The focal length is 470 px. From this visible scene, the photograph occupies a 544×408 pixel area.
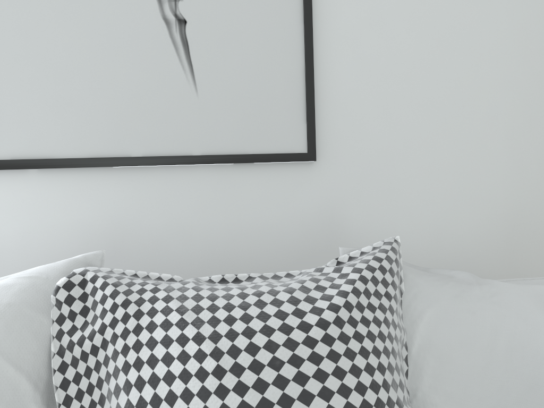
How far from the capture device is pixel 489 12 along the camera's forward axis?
1.20m

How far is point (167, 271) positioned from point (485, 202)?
825 millimetres

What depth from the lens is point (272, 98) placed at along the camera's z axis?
1063 mm

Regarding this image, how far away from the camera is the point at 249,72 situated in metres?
1.05

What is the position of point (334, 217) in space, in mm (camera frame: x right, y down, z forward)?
(151, 31, 1128)

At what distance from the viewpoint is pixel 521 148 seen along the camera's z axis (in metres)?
1.25

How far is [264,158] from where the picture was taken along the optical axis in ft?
3.47

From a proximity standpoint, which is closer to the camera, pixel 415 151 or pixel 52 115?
pixel 52 115

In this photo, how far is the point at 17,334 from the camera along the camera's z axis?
1.96 ft

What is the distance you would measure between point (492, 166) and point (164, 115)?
840 mm

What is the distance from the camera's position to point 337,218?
1.13m

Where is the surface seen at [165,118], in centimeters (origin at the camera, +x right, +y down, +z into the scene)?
(-23, -18, 101)

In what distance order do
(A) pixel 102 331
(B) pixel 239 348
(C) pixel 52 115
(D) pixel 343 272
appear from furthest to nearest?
1. (C) pixel 52 115
2. (D) pixel 343 272
3. (A) pixel 102 331
4. (B) pixel 239 348

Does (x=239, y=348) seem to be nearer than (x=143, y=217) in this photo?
Yes

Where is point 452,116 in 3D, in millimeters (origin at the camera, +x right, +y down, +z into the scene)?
(456, -222, 1191)

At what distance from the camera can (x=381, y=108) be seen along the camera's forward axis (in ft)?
3.74

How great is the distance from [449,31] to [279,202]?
2.00 ft

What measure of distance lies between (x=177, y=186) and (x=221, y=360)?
1.76ft

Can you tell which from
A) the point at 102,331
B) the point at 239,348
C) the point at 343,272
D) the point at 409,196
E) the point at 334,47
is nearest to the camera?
the point at 239,348

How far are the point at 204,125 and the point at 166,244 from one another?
0.90 ft

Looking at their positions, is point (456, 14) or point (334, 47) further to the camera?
point (456, 14)

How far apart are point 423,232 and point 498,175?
26 centimetres

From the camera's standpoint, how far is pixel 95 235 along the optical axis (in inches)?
39.1
